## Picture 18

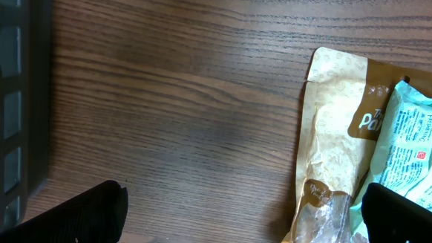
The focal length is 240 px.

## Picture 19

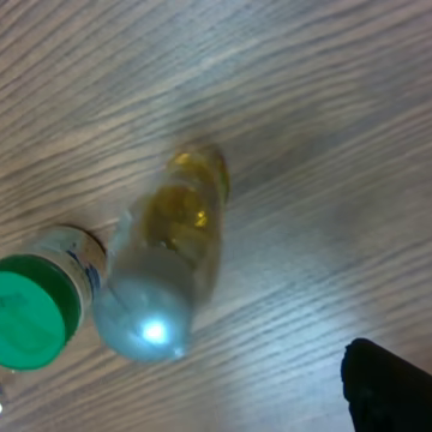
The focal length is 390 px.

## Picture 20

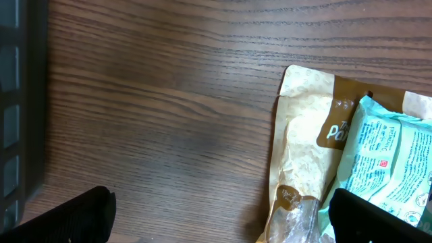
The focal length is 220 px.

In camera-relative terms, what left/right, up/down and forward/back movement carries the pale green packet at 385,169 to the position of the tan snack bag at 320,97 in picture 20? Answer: 47mm to the left, 59mm up and 13mm forward
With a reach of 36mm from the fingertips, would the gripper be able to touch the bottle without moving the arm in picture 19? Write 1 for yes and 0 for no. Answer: 0
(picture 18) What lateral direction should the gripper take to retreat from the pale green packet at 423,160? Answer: left
